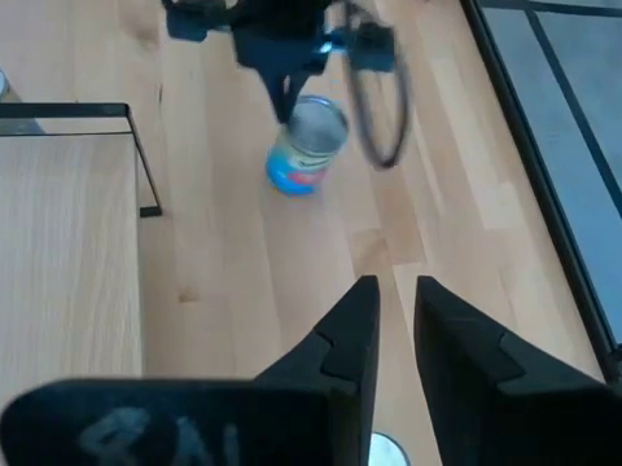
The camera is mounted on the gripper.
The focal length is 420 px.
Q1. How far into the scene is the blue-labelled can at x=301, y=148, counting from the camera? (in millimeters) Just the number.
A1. 420

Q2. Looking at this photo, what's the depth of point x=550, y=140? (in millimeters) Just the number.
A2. 1732

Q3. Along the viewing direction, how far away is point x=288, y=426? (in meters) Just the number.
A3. 0.036

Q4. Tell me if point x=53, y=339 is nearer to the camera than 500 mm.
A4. Yes

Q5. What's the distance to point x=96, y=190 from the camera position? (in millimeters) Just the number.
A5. 313

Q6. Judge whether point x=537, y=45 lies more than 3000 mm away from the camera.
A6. No

